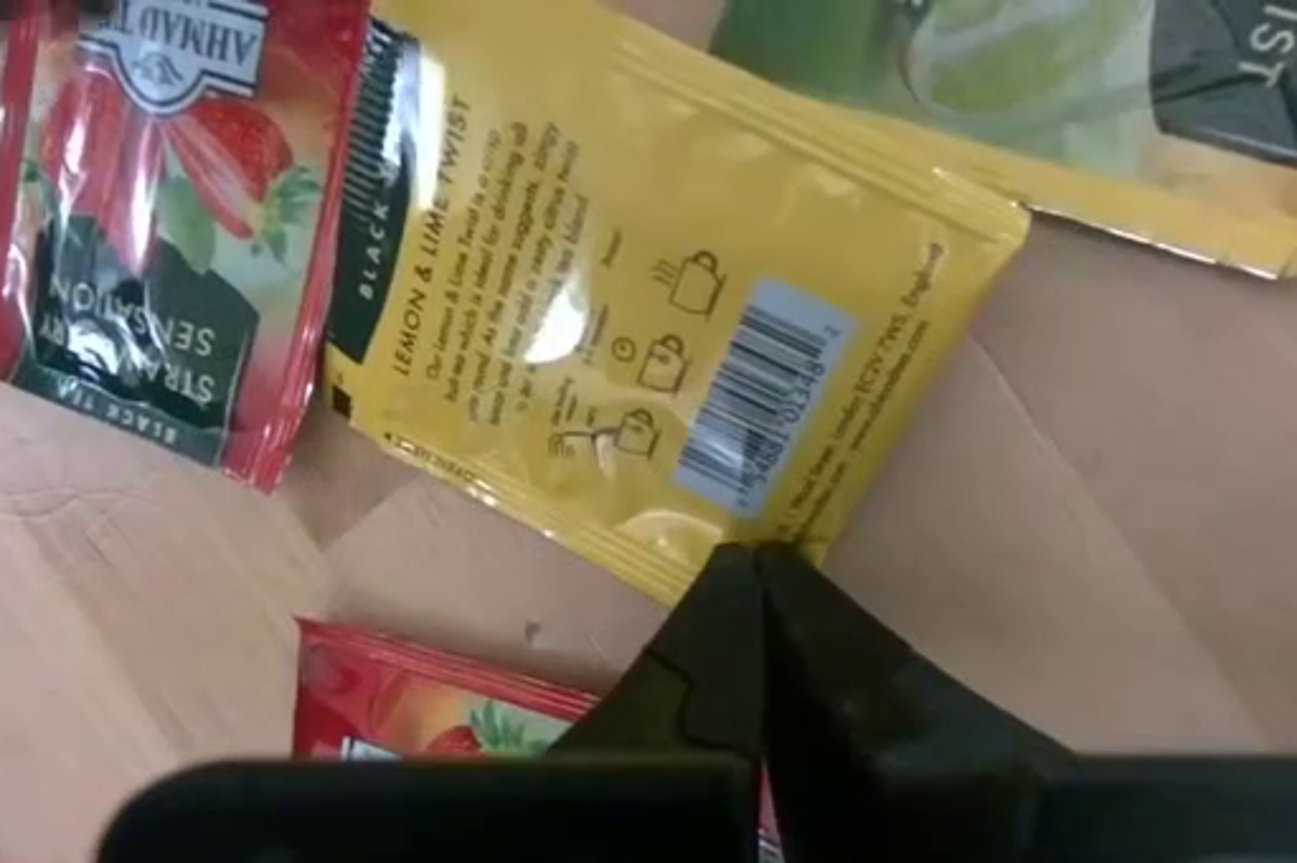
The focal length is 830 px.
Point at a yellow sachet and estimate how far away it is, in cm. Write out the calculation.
Pixel: (668, 275)
Edge pixels: (353, 138), (895, 434)
Apparent span = √((895 − 353)² + (434 − 138)²) = 618 px
Physical span ≈ 7.1 cm
Depth = focal length × physical span ÷ apparent span = 830 × 7.1 ÷ 618 = 9.5 cm
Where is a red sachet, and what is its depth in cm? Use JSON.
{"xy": [143, 308], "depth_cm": 10.8}
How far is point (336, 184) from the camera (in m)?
0.098
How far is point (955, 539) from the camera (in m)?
0.093
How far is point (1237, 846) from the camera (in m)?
0.036
